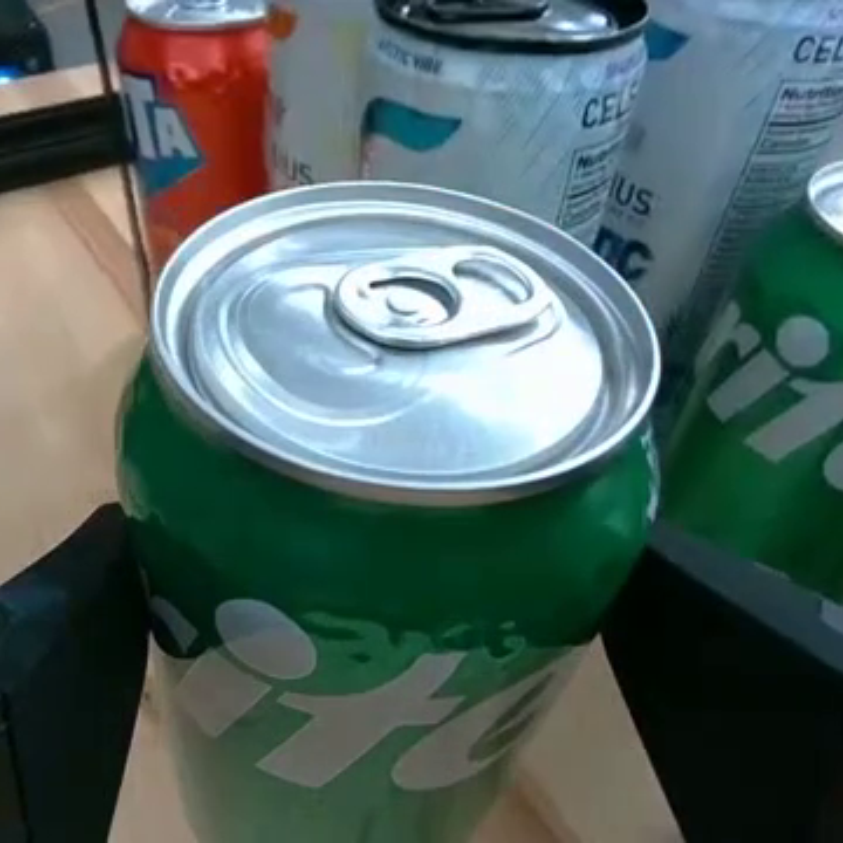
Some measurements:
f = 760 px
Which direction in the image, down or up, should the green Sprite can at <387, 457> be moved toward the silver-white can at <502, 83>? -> Up.
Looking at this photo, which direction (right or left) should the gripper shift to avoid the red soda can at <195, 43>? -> Right.
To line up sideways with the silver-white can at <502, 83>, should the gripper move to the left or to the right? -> Right.
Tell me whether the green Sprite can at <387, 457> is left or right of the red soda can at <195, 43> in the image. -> Right.
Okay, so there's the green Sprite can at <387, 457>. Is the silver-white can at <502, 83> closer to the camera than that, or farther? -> Farther.
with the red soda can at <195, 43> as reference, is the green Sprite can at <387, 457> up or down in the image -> Down.
